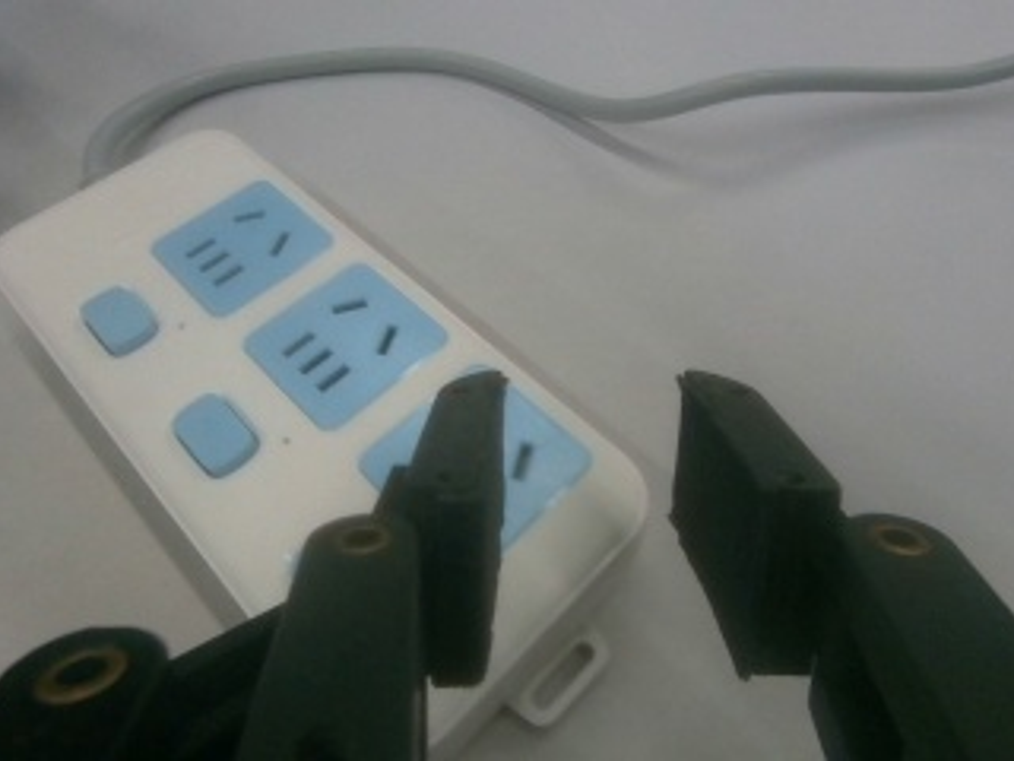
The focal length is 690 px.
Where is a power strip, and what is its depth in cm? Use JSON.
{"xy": [255, 350], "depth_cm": 15.1}
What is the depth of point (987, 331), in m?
0.19
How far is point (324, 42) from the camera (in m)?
0.26
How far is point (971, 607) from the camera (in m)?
0.06
